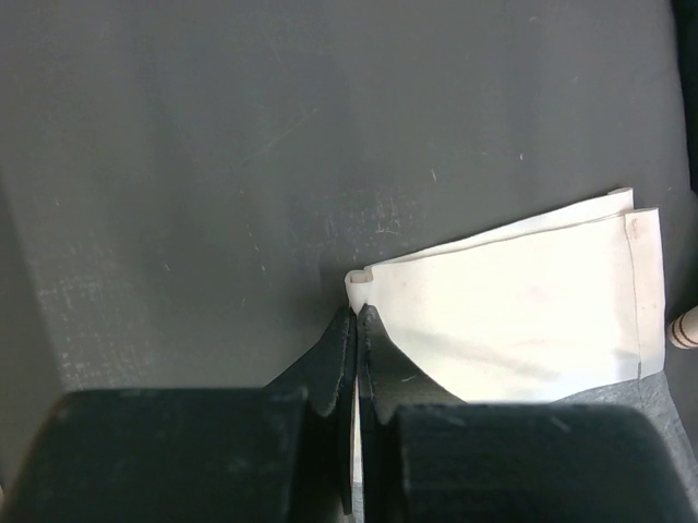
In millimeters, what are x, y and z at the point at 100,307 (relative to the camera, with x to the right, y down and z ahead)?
(-78, 14, 130)

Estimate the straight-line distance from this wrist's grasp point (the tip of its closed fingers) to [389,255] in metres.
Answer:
0.03

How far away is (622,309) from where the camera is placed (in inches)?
7.17

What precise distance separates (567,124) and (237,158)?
12.5cm

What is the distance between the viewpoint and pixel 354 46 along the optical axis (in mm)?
138

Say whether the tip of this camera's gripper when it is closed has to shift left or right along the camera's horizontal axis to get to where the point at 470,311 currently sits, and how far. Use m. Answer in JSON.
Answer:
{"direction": "right", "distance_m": 0.044}

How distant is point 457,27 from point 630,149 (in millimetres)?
91

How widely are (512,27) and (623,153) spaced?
7.0 cm

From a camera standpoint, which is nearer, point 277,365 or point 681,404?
point 277,365

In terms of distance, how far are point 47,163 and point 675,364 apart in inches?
10.49

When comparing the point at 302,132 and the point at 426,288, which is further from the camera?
the point at 426,288

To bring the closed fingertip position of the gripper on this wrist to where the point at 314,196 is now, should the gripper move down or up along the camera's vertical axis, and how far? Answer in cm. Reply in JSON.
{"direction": "up", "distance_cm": 4.1}

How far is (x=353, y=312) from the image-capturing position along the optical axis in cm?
14.2

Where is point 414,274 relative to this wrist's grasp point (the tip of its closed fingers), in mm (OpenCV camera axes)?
(21, -15, 7)

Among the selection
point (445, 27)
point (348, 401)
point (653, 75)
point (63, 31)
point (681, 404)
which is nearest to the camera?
point (348, 401)

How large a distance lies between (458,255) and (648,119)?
101 mm

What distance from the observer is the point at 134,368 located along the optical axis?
136 mm

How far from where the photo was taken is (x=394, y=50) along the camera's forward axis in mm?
142

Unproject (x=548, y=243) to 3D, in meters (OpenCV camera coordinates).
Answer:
(0.077, -0.007, 0.168)

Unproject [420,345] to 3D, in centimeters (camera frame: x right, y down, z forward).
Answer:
(2.5, 3.2, 16.1)

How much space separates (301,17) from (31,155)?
0.09 m

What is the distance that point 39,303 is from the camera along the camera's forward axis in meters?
0.13

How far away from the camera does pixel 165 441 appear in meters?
0.03

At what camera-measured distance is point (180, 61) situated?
0.410ft

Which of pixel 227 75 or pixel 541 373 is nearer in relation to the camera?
pixel 227 75

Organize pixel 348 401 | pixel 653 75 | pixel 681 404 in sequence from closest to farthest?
pixel 348 401, pixel 653 75, pixel 681 404

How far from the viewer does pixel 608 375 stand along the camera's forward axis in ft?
0.61
